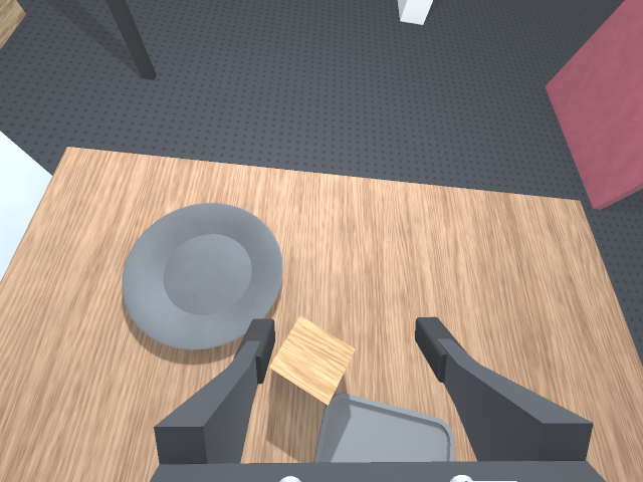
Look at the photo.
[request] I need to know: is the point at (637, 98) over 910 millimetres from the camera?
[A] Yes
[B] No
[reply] A
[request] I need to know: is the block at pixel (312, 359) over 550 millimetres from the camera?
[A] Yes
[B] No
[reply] B
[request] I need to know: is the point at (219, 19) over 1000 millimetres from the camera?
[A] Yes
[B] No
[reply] A
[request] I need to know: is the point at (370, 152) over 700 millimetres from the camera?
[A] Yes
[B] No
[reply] A
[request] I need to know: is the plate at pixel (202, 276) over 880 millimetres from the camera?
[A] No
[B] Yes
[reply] A
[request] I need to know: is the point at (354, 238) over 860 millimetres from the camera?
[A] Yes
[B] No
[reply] B
